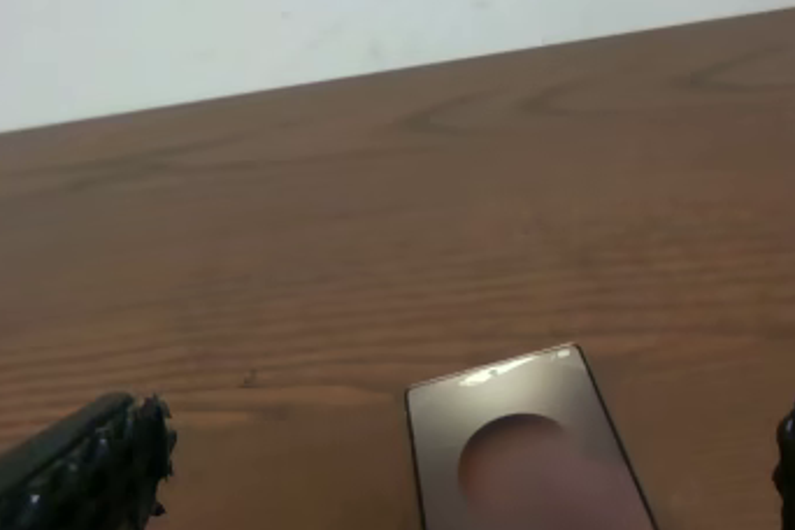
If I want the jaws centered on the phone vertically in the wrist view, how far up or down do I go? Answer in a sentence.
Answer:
In the wrist view, the vertical jog that puts the tool tip in line with the phone is 143 millimetres down.
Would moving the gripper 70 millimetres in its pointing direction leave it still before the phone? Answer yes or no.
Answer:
yes
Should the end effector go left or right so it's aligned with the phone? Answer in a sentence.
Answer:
For alignment with the phone, the direction of travel is right.
